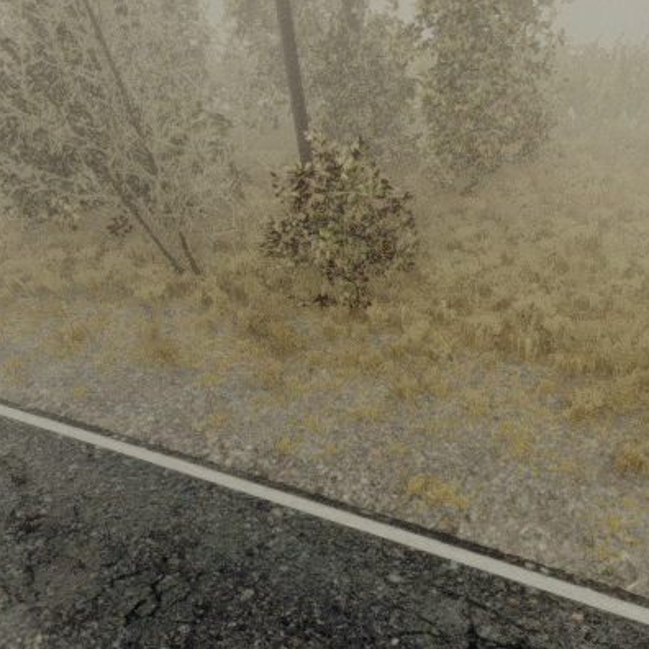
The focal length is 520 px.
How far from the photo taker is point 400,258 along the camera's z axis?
948cm

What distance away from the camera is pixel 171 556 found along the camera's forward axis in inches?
233

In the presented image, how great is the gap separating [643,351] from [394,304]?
4.23 m

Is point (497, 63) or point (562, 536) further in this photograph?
point (497, 63)

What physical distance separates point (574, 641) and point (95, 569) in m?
5.14

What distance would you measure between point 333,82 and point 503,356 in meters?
7.15

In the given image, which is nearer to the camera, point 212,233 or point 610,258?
point 610,258

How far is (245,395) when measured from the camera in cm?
821

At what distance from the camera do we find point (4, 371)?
9.78 meters

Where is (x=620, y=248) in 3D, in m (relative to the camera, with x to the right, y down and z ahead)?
(5.59, -1.41, 9.48)

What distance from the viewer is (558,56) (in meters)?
15.8

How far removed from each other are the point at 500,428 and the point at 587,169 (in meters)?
8.42

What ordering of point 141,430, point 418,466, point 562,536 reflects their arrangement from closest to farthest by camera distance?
point 562,536 < point 418,466 < point 141,430

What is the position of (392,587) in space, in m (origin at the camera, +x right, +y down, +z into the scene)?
(0.72, 2.75, 5.12)

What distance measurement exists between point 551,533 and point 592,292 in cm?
463

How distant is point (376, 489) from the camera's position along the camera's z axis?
635 cm

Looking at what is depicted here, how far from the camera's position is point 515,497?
588cm

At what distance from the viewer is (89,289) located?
451 inches

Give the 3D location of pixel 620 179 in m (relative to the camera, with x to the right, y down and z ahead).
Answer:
(6.65, -3.19, 11.45)

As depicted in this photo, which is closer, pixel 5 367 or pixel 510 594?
pixel 510 594

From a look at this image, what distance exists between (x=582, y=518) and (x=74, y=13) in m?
11.6

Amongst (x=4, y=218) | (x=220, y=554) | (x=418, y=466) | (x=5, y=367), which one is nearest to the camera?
(x=220, y=554)

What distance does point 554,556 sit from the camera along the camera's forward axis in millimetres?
5168
